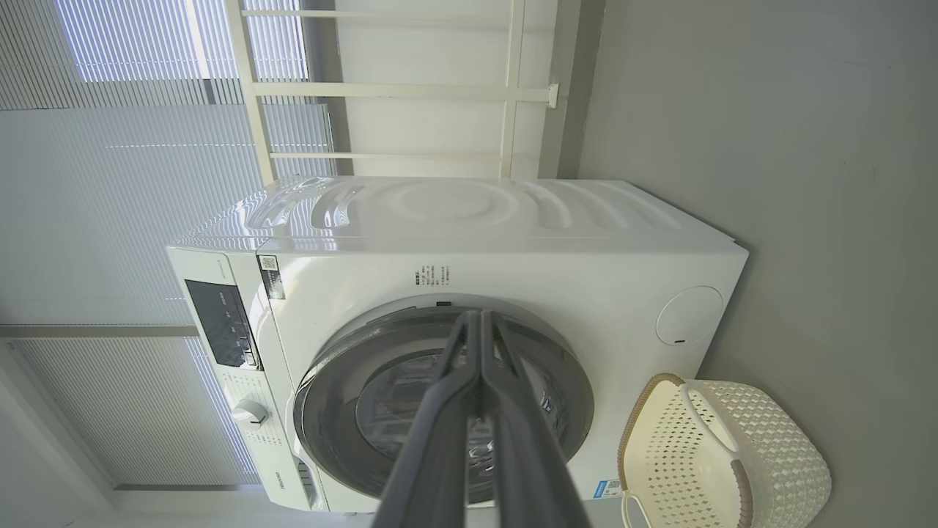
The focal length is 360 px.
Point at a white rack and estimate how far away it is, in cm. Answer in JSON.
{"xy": [509, 92], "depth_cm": 103.1}
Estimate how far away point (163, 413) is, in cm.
174.1
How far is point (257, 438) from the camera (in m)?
0.59
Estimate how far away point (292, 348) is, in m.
0.50
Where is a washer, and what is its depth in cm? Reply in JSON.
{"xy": [333, 273], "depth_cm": 44.1}
